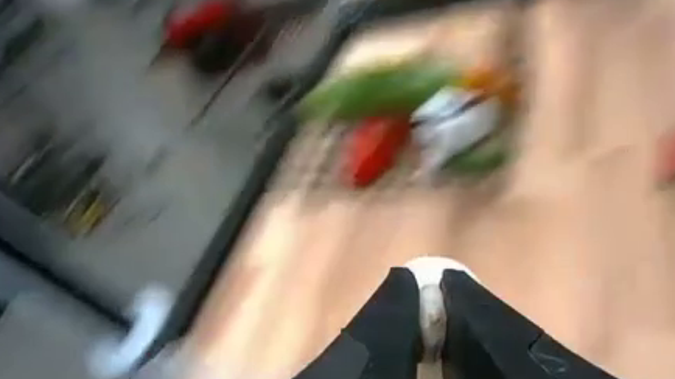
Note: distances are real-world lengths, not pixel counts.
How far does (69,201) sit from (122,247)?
81.5 cm

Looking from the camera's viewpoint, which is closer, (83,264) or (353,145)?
(353,145)

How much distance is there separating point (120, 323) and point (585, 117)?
1704mm

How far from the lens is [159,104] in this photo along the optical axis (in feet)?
10.779

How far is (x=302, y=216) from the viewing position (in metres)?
0.515

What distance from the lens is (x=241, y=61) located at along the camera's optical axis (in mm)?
3023

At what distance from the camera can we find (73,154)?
3.322 m

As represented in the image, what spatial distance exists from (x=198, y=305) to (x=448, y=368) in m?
0.436

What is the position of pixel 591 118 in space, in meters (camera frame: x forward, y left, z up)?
(0.424, -0.223, 0.062)

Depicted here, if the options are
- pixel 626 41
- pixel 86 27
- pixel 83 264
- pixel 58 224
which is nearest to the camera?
pixel 626 41

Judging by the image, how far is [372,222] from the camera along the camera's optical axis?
0.464m

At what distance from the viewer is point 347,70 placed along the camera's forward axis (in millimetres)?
671

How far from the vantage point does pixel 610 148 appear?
393 mm

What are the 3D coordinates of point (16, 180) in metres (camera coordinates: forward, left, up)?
(3.333, 2.005, 0.051)

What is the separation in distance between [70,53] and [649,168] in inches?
195.44

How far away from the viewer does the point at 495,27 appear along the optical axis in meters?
0.585

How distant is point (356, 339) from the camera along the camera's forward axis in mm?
72

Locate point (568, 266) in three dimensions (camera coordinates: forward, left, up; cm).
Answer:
(34.3, -16.4, -5.5)

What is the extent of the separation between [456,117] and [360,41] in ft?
1.067

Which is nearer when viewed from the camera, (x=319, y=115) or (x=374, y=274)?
(x=374, y=274)

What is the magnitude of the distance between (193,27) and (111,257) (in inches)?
52.42

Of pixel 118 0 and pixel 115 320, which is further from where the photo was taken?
pixel 118 0

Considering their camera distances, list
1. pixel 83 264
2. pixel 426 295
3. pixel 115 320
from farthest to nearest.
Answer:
1. pixel 83 264
2. pixel 115 320
3. pixel 426 295
